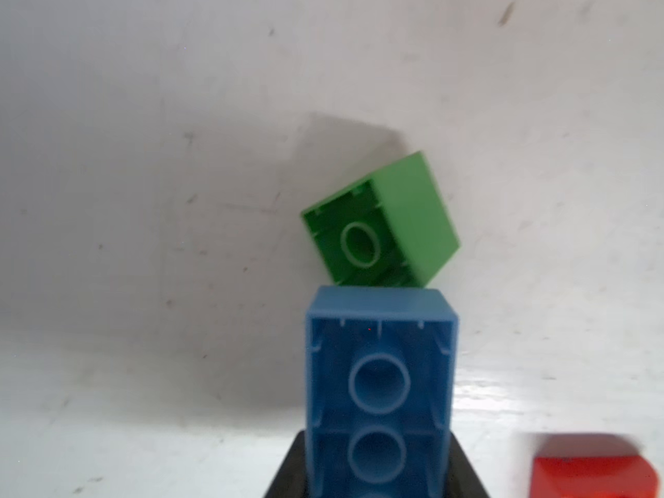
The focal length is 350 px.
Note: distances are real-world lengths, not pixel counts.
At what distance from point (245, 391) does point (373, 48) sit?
116 mm

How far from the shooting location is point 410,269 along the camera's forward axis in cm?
8.9

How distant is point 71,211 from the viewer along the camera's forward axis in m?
0.12

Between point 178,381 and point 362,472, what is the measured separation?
0.08 m

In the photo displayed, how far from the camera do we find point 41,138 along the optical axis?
11.7cm

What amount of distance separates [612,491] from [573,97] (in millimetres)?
129

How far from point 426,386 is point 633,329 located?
0.11m

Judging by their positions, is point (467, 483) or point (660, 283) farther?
point (660, 283)

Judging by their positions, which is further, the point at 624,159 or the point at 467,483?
the point at 624,159

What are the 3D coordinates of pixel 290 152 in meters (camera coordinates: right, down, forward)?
(-0.013, -0.030, 0.117)

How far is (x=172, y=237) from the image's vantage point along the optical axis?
4.73 inches

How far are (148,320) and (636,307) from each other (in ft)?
0.58

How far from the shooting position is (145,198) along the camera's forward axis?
0.390ft

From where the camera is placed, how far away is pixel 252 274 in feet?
0.40

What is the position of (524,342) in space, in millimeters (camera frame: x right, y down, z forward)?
(72, 33, 123)

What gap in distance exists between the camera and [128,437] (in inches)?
5.00

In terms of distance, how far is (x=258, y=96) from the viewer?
0.12 meters

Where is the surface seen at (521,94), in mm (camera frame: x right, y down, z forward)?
(66, -50, 114)

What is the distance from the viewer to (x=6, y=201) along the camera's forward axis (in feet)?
0.39

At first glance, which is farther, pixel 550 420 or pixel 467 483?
pixel 550 420

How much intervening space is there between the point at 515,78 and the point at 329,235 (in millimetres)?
82
